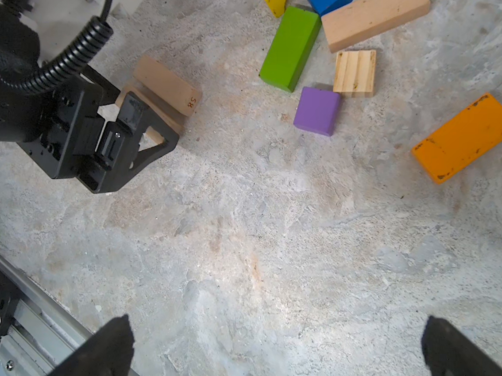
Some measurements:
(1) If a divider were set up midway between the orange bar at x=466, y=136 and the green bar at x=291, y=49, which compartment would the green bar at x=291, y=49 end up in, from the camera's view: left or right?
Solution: left
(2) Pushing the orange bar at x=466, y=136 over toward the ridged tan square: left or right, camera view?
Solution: left
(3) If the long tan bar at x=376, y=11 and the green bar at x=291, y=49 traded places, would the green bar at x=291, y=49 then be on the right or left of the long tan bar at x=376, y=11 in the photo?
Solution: right
